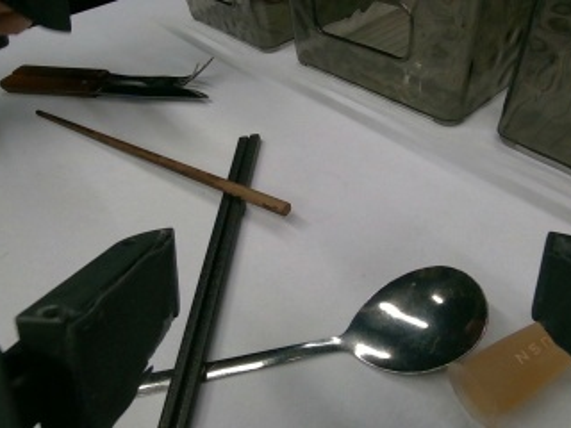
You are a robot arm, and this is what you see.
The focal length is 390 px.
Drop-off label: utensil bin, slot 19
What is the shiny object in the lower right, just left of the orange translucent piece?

It is a metal spoon.

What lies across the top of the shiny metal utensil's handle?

The black chopsticks

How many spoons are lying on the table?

There is one spoon.

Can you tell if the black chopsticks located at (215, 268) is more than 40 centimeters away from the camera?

Nope

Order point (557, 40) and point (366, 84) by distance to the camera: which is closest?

point (557, 40)

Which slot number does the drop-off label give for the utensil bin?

The label gives slot 19.

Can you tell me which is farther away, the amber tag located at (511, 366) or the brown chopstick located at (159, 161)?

brown chopstick

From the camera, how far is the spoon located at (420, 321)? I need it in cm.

12.8

